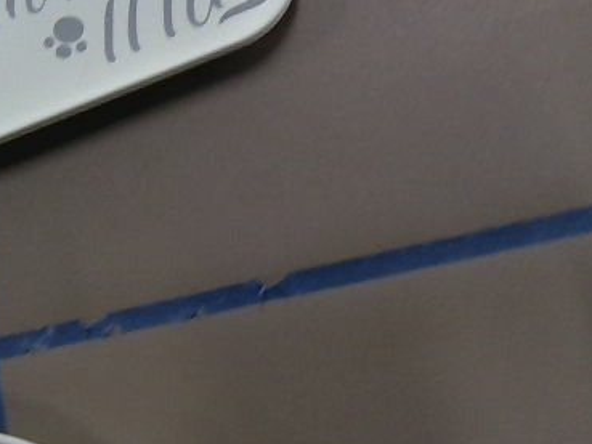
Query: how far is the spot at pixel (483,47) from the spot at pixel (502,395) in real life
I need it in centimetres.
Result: 13.5 cm
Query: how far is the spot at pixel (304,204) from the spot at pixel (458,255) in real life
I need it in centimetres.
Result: 6.4 cm
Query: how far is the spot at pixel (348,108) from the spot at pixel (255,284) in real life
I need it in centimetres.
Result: 8.1 cm
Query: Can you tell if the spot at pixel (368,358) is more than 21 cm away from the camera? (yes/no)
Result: yes
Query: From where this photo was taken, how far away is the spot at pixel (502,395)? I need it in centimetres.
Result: 28.3 cm
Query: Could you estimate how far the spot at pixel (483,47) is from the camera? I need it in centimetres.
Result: 29.8 cm
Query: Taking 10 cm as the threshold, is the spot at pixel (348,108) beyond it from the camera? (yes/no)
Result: yes
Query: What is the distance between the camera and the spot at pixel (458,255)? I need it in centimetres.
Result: 29.1 cm
